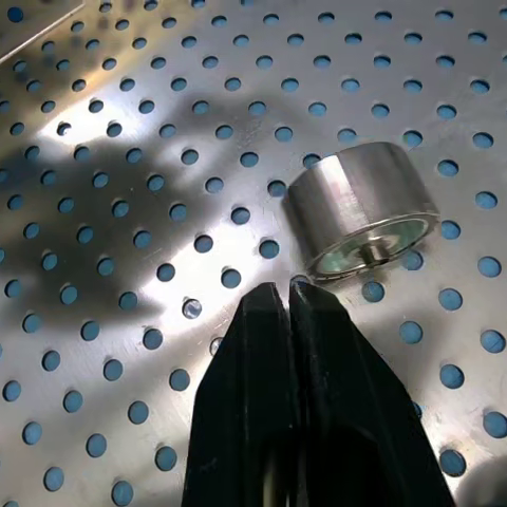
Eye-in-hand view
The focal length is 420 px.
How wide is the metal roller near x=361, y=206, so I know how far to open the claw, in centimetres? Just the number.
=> 3.3
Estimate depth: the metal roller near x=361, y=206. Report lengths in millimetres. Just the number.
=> 98
